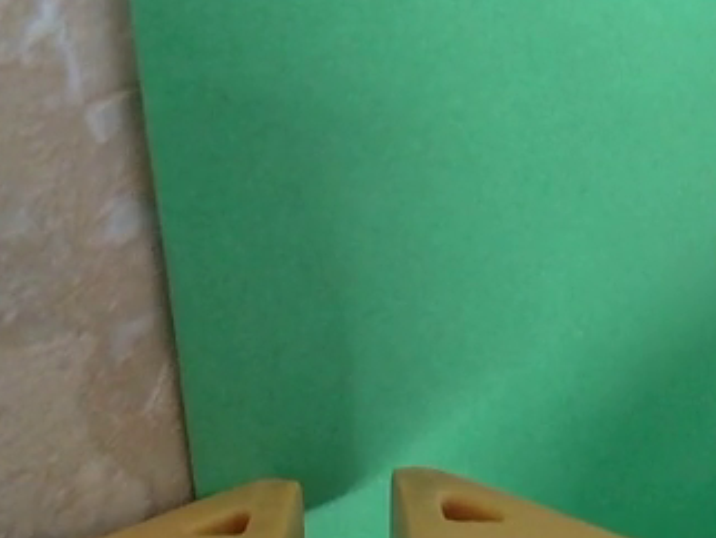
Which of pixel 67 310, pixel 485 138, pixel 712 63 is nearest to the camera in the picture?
pixel 67 310

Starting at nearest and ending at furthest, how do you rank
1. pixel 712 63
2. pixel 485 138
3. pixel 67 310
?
pixel 67 310 < pixel 485 138 < pixel 712 63

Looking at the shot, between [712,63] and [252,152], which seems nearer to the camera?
[252,152]

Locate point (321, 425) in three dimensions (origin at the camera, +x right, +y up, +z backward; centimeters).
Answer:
(-0.4, -1.6, -9.3)

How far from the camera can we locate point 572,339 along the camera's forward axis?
0.389ft

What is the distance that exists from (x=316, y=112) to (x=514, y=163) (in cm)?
2.9

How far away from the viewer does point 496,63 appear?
0.091 metres

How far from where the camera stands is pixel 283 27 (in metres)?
0.073

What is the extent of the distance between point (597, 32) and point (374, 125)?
0.034m

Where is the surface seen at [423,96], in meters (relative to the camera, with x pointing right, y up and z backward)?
(0.007, 0.017, -0.086)

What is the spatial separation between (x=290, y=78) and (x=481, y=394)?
5.2 cm

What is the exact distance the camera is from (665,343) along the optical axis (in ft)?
0.446

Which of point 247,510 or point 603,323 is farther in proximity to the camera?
point 603,323

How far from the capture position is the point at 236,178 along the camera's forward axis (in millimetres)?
76

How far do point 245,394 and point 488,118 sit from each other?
0.038 meters

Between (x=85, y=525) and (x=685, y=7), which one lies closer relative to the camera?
(x=85, y=525)

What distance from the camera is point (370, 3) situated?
0.254 feet

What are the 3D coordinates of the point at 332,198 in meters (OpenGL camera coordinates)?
(-0.002, 0.007, -0.083)

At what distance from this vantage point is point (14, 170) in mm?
65

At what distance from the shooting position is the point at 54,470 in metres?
0.077

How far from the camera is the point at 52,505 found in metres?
0.078

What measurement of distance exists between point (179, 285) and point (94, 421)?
0.047 feet
